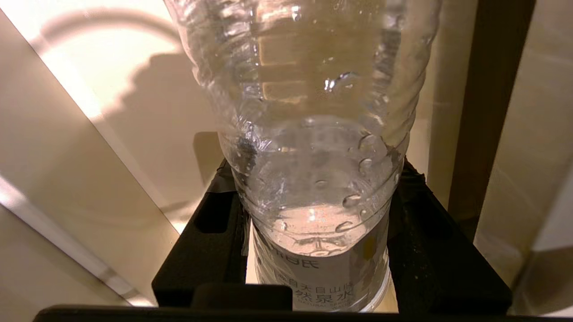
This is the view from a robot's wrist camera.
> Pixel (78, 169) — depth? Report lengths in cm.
Its depth is about 16.1 cm.
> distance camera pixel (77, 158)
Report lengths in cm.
About 16.0 cm from the camera.
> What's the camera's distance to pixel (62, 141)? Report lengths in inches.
It's about 6.0 in away.
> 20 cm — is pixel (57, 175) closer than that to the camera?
Yes.
